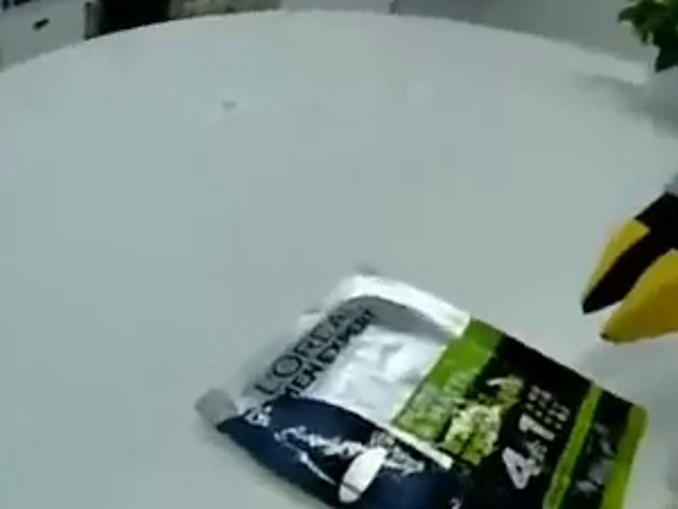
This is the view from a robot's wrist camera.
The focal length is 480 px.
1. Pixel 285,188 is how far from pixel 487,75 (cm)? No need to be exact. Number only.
46
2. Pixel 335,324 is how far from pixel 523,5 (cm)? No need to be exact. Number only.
286
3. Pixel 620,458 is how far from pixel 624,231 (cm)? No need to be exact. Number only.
10
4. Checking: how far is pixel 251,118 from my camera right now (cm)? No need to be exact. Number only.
40
